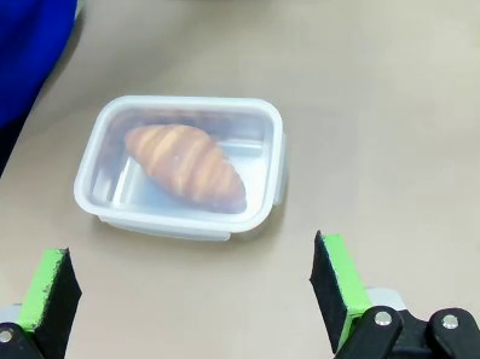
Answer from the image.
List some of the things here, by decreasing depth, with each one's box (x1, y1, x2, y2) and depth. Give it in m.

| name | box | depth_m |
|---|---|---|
| croissant | [126, 125, 247, 213] | 0.419 |
| clear plastic food container | [74, 97, 285, 241] | 0.416 |

